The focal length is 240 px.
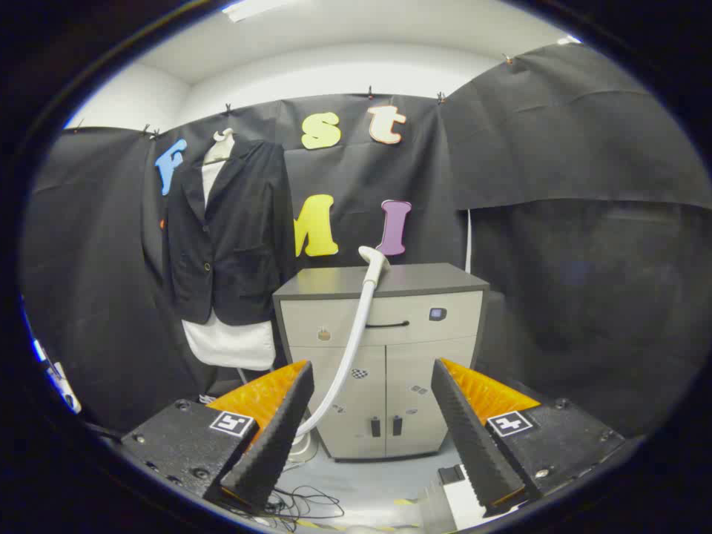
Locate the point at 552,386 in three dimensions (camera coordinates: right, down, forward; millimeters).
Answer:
(722, 507, 571)

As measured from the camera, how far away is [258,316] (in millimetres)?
645

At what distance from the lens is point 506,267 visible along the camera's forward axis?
862mm

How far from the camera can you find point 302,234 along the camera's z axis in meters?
1.051

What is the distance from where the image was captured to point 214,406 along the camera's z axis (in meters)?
0.079

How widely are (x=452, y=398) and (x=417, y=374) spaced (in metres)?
0.600

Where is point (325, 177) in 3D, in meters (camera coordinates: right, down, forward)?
(-0.147, -0.471, 1.044)

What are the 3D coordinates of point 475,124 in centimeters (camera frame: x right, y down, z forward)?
(48.6, -70.4, 76.7)

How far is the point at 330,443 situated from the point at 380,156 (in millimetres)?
1463

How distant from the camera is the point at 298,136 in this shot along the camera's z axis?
3.291 ft

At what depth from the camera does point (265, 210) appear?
0.616 metres

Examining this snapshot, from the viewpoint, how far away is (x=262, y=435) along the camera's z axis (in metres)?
0.065

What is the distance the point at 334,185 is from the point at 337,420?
1.096 m

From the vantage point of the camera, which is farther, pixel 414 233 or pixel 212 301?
pixel 414 233

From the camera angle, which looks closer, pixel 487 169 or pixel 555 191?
pixel 555 191

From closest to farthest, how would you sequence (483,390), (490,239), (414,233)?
(483,390), (490,239), (414,233)

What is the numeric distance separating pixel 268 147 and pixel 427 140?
0.819 metres

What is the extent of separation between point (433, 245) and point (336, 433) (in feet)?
3.469

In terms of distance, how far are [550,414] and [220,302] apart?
0.752 metres

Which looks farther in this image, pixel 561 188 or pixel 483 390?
pixel 561 188

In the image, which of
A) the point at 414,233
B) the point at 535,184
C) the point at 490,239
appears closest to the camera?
the point at 535,184

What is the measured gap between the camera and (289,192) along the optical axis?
2.242 ft

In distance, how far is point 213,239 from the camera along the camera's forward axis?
0.611 m
